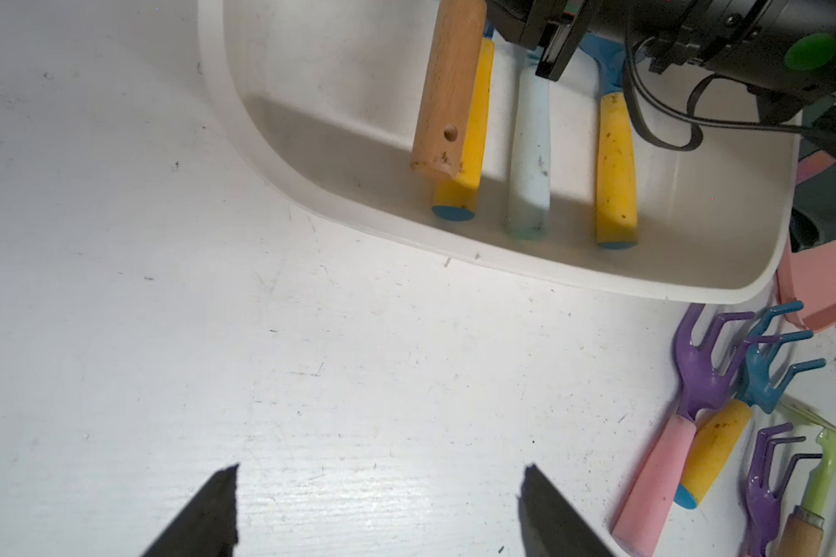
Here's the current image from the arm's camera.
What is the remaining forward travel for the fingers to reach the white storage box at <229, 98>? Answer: 3.2 inches in the pointing direction.
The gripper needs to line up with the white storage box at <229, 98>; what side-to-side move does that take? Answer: It's 1.9 inches left.
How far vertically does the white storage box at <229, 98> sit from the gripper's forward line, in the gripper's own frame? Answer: You need 2.6 inches up.
